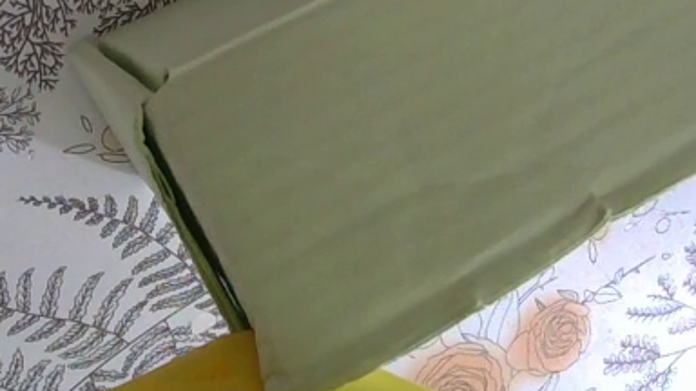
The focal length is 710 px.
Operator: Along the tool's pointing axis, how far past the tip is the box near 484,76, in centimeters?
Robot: 2
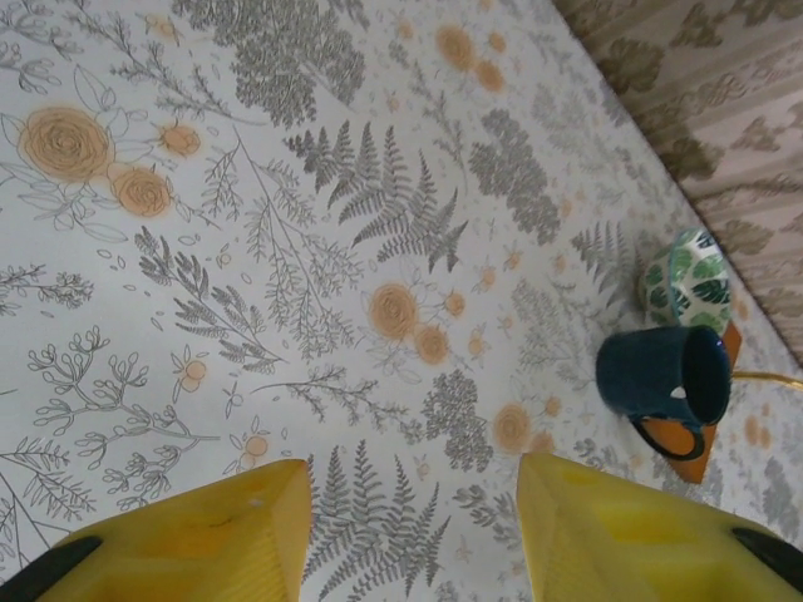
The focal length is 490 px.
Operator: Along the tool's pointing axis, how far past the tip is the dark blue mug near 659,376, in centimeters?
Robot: 28
